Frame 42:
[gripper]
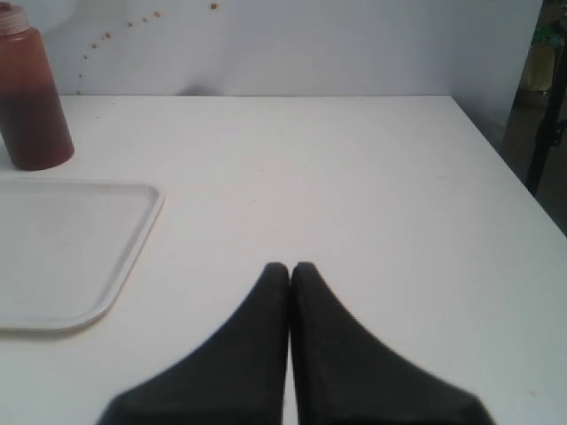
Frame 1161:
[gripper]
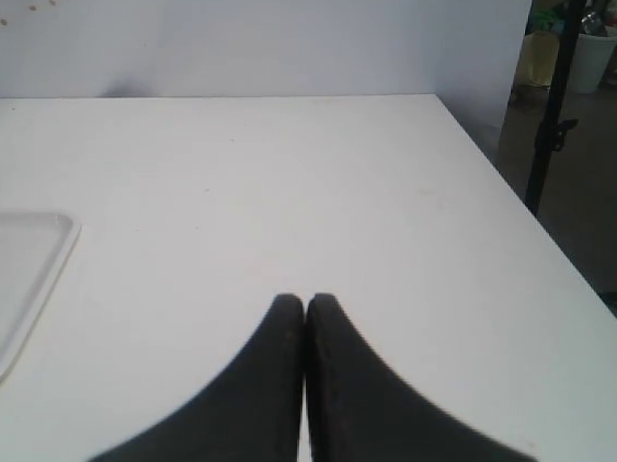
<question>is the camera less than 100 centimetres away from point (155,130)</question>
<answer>yes</answer>
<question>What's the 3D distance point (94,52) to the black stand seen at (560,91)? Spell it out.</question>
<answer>sixty-eight centimetres</answer>
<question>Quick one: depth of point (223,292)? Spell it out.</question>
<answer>thirty-nine centimetres</answer>
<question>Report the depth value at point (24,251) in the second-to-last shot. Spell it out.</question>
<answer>thirty-nine centimetres</answer>
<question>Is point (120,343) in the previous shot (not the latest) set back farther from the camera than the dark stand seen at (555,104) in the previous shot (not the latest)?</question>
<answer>no</answer>
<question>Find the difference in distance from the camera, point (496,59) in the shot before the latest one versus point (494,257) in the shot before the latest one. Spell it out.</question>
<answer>twenty-nine centimetres</answer>
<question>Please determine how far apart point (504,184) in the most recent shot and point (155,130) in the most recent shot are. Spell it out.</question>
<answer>thirty-eight centimetres</answer>
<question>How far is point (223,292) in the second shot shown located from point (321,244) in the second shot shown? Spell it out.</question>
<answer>ten centimetres</answer>
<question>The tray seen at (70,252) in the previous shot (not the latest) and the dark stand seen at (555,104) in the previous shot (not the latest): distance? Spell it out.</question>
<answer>eighty-three centimetres</answer>
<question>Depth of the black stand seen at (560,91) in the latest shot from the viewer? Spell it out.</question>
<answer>eighty-five centimetres</answer>
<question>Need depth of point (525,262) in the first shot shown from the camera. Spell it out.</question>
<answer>thirty-nine centimetres</answer>
